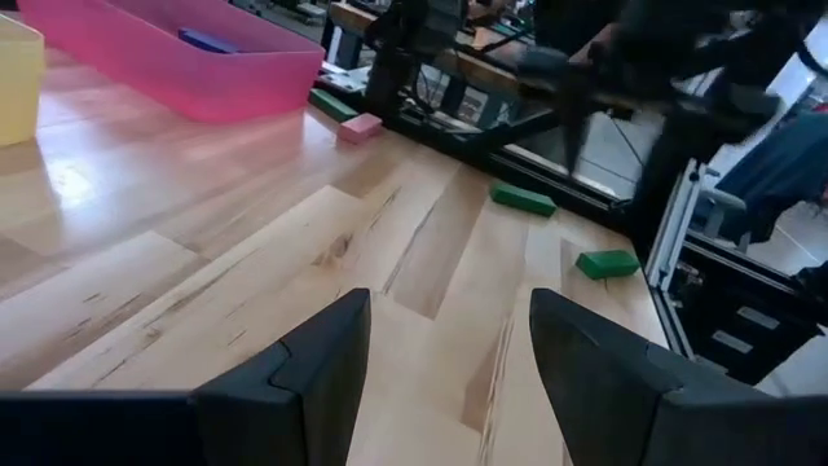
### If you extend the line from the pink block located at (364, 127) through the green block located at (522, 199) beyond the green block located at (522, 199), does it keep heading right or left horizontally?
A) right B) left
A

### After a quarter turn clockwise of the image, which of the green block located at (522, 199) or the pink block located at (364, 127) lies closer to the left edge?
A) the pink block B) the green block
B

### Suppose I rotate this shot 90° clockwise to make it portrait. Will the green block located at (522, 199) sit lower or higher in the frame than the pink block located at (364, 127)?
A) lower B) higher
A

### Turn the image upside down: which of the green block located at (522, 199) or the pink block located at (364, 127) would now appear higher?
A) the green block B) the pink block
A

